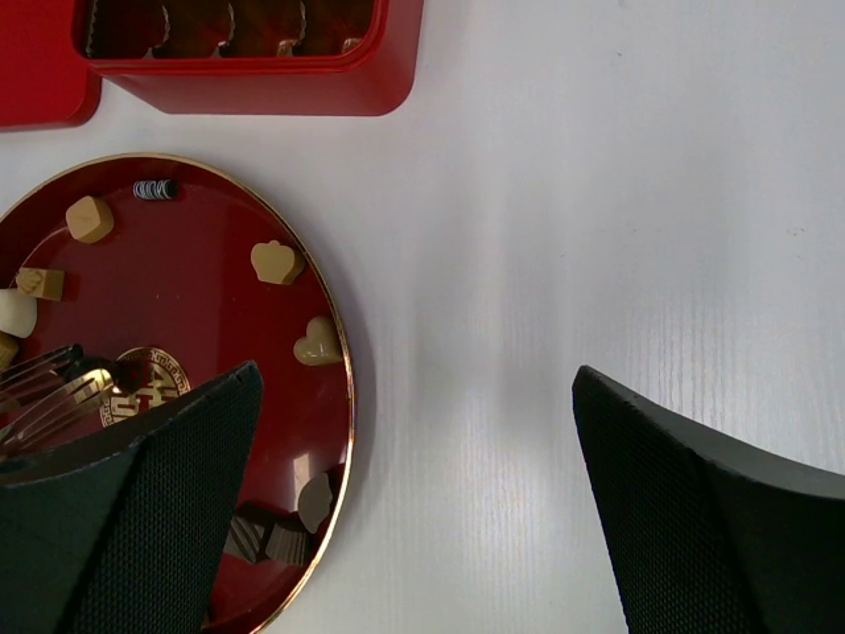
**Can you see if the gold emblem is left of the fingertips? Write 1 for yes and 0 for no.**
1

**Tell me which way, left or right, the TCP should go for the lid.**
Left

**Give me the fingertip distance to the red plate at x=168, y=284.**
Approx. 239 millimetres

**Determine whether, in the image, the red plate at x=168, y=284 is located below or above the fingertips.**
Above

